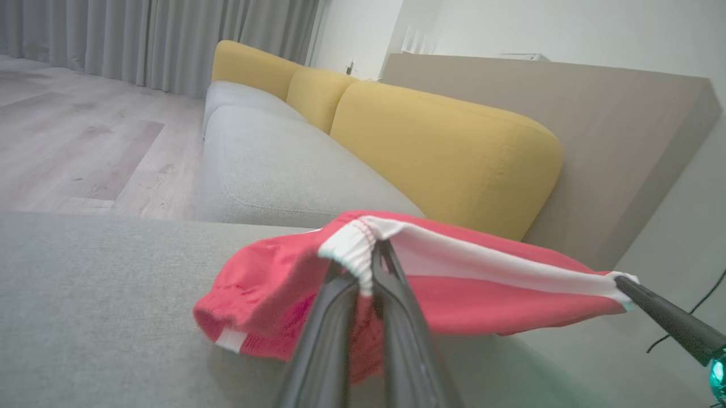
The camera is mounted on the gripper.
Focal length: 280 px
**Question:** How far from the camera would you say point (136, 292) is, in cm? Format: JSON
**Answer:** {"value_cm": 21.6}

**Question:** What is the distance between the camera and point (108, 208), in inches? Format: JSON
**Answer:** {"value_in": 34.7}

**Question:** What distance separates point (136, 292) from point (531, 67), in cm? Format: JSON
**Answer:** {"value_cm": 120.7}

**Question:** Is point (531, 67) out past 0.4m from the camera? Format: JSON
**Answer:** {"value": true}

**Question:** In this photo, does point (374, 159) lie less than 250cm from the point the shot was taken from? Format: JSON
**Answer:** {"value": true}

